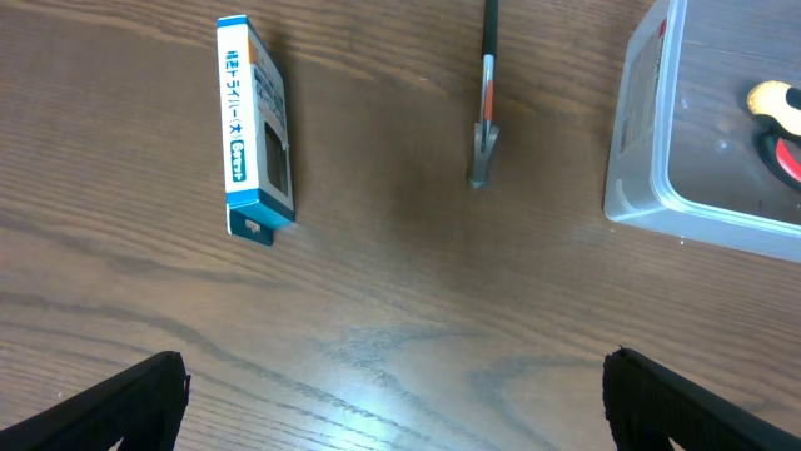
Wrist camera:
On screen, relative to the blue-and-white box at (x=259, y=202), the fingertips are lower.
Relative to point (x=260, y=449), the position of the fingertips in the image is higher.
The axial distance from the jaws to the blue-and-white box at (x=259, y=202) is 16 cm.
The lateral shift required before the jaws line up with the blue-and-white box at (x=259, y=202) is 9 cm left.
